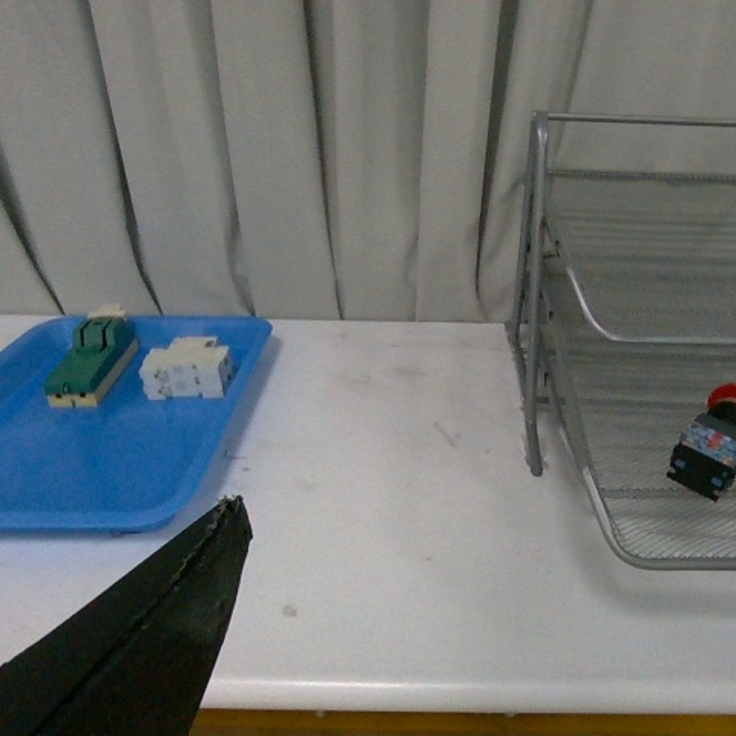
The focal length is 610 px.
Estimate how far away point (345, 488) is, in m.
0.492
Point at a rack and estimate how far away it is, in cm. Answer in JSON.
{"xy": [699, 249], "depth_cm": 66.9}
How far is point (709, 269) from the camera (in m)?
0.679
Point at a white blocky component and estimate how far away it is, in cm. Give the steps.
Pixel: (195, 367)
Edges: (140, 369), (233, 367)
Apparent span = sqrt((233 - 140)^2 + (369 - 367)^2) = 93 px
Actual span: about 8.7 cm
Depth = focal length * actual span / apparent span = 610 * 8.7 / 93 = 57.1 cm
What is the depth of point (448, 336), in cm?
72.2
